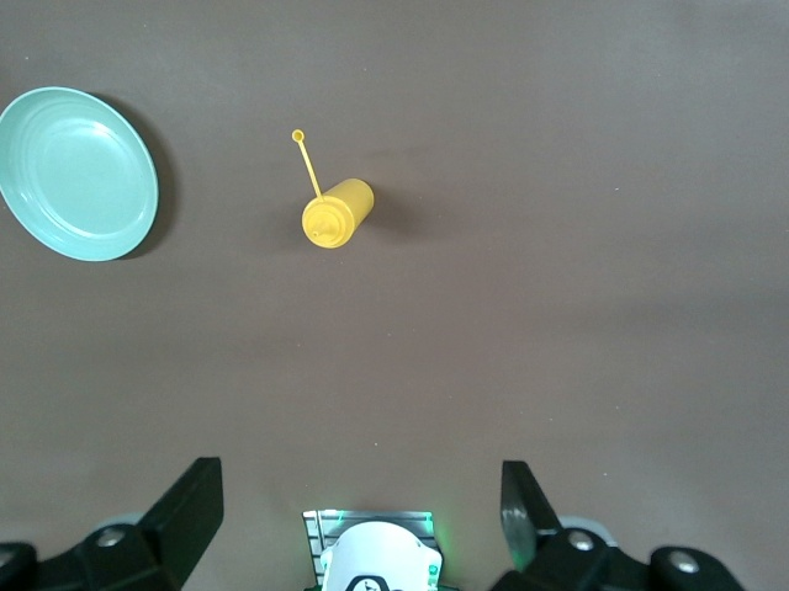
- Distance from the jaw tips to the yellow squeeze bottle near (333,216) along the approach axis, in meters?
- 0.264 meters.
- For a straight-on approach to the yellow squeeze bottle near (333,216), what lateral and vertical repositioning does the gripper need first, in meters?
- 0.042 meters left / 0.101 meters up.
